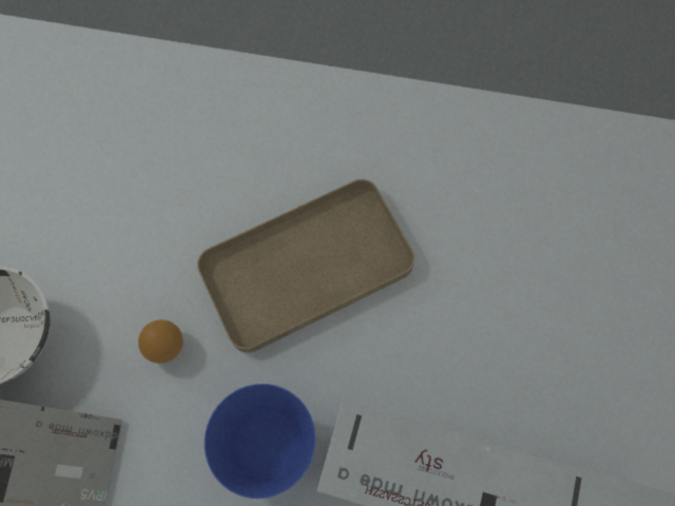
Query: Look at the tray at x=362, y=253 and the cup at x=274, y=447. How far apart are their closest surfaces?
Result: About 5.0 centimetres
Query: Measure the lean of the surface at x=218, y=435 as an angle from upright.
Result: About 14°
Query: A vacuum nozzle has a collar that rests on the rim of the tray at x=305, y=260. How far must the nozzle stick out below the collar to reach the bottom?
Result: About 1.5 centimetres
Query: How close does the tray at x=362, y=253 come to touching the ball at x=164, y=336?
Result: About 3.6 centimetres
